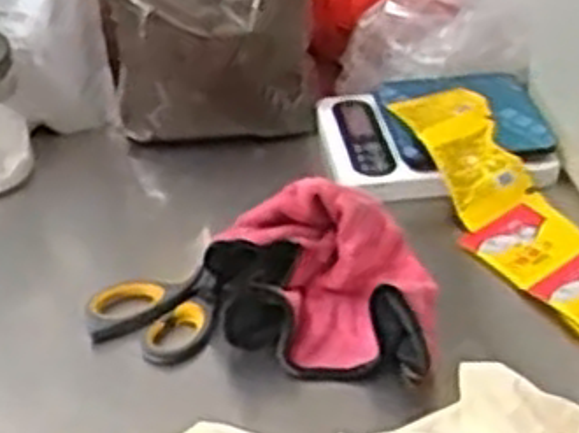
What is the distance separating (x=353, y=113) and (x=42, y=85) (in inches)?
9.99

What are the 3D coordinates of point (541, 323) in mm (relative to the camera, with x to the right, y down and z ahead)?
(166, 71, 750)

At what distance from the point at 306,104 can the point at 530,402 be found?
1.203ft

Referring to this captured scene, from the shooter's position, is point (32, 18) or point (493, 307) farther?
point (32, 18)

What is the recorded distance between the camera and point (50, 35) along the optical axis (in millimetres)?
923

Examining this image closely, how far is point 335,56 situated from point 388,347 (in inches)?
14.76

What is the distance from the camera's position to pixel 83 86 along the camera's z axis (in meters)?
0.951

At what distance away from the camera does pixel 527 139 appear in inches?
35.16

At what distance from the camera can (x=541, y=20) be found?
0.919 metres

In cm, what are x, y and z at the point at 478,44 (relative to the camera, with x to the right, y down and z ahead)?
(15.7, -14.2, 95.8)

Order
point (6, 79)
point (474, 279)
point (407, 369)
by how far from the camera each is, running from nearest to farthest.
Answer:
point (407, 369), point (474, 279), point (6, 79)

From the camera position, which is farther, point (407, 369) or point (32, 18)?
point (32, 18)

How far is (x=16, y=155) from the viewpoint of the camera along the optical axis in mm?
931

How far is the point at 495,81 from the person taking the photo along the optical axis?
93.7 cm

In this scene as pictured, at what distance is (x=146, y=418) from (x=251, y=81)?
0.318 m

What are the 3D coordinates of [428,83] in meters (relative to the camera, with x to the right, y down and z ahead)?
(0.114, -0.108, 0.941)

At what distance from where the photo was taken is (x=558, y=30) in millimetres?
915

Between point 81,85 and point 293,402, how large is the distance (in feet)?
1.195

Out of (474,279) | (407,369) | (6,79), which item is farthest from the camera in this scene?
(6,79)

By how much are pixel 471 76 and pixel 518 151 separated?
95 millimetres

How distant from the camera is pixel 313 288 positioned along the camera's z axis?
0.757 m

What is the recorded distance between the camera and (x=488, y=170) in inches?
33.55

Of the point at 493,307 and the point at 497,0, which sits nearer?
the point at 493,307
